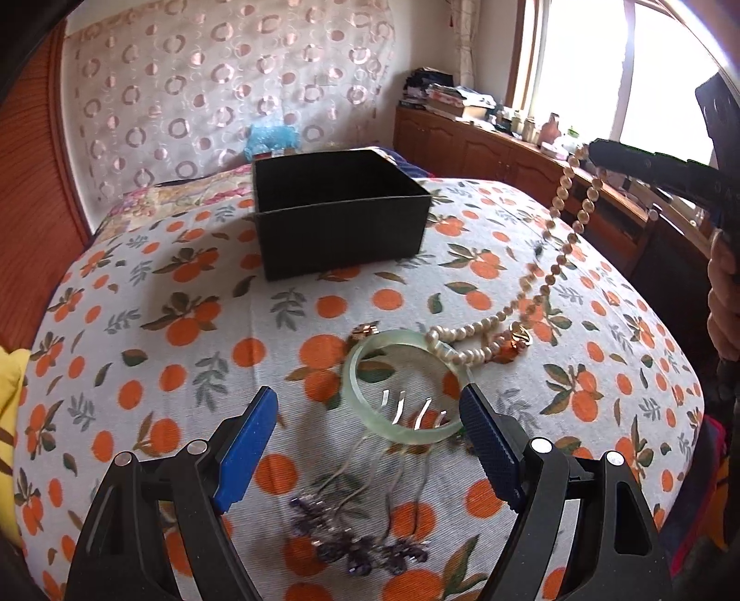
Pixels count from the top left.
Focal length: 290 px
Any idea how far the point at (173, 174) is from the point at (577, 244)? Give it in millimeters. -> 2171 millimeters
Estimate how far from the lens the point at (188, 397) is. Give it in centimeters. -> 13 centimeters
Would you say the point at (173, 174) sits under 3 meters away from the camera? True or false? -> true
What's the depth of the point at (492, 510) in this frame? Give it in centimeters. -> 11 centimeters
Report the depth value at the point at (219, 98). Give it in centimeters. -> 125 centimeters
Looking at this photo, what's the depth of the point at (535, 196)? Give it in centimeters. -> 114 centimeters
